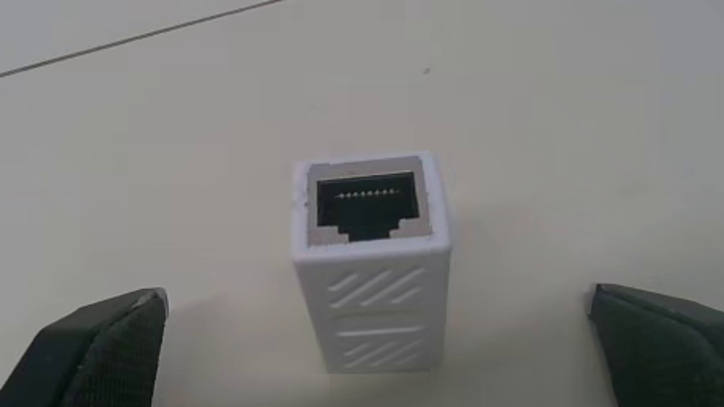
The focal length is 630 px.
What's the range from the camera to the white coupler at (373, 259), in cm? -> Approx. 8 cm.
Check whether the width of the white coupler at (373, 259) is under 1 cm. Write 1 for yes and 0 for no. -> 0
